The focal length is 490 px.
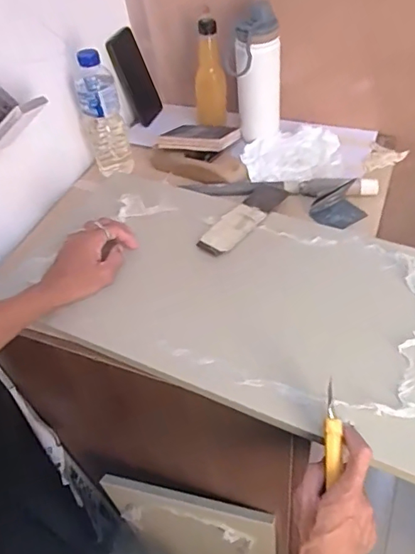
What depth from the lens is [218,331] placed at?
0.608 m

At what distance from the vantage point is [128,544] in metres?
1.347

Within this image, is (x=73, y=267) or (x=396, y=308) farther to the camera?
(x=73, y=267)

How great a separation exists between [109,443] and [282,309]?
20.38 inches

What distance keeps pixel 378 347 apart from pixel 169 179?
0.490m

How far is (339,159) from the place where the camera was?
860 mm

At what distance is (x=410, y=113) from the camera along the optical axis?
2.835 ft

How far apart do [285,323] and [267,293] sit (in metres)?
0.057

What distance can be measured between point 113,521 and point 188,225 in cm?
89.4

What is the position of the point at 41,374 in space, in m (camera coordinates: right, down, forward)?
(-0.269, 0.158, 0.816)

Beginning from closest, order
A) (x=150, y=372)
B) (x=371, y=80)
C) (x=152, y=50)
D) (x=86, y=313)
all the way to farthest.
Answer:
(x=150, y=372), (x=86, y=313), (x=371, y=80), (x=152, y=50)

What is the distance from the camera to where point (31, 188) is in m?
0.815

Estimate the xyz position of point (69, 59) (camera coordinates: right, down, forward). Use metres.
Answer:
(-0.215, -0.340, 0.784)

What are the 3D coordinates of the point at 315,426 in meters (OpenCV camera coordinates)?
(0.114, 0.157, 0.513)

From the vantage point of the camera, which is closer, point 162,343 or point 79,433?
point 162,343

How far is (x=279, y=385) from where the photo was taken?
54.6 centimetres

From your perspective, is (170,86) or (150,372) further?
(170,86)

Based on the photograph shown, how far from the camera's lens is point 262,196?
2.599ft

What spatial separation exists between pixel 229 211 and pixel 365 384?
0.348m

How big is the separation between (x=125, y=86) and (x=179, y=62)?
0.141 meters

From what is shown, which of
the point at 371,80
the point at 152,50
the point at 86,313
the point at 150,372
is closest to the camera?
the point at 150,372

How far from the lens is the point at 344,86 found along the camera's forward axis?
900 millimetres

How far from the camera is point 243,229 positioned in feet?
2.399
